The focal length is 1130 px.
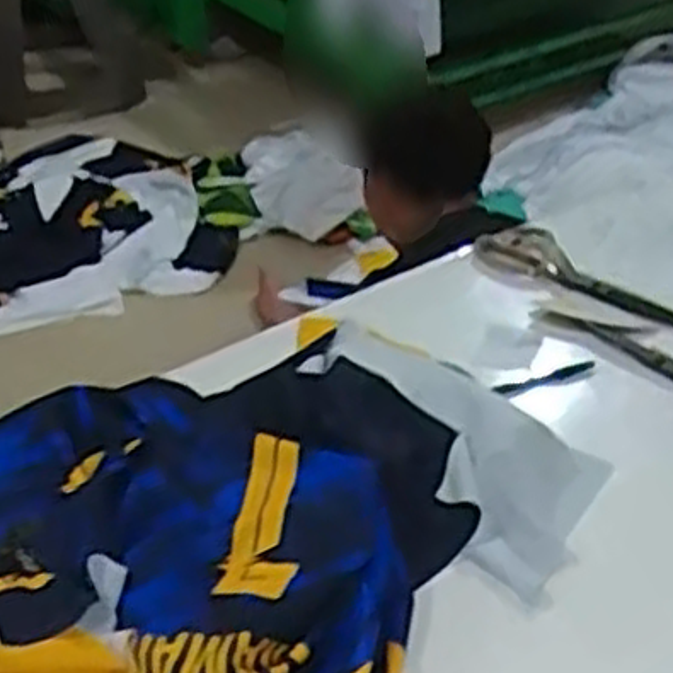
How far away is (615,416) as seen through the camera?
0.97 metres

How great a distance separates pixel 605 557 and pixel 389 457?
0.18 metres

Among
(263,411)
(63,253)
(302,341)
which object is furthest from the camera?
(63,253)

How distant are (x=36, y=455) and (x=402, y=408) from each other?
0.946 ft

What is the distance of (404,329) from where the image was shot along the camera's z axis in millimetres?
1037

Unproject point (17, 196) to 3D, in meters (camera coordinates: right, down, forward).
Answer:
(-0.792, -0.346, 2.829)

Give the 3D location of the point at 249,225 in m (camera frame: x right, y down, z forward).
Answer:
(-0.204, -0.260, 2.669)

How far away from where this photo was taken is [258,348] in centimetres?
103.0

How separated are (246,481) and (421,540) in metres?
0.14

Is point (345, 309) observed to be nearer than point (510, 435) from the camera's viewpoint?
No

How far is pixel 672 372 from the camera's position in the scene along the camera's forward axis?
1007 millimetres

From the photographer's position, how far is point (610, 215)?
122.7cm

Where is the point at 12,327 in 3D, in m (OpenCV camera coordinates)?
(-0.677, -0.017, 2.370)

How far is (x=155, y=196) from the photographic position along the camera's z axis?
2781mm

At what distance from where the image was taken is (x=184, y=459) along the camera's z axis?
83.4 cm

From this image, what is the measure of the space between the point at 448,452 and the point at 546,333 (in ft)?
0.74

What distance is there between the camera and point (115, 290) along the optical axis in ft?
8.20

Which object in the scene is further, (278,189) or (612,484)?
(278,189)

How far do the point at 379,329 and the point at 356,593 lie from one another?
0.34 meters

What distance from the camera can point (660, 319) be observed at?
3.530 feet

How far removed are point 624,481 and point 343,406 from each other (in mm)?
234

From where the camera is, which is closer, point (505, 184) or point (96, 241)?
point (96, 241)

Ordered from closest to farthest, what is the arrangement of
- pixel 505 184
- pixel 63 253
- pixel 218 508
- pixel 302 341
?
pixel 218 508
pixel 302 341
pixel 63 253
pixel 505 184
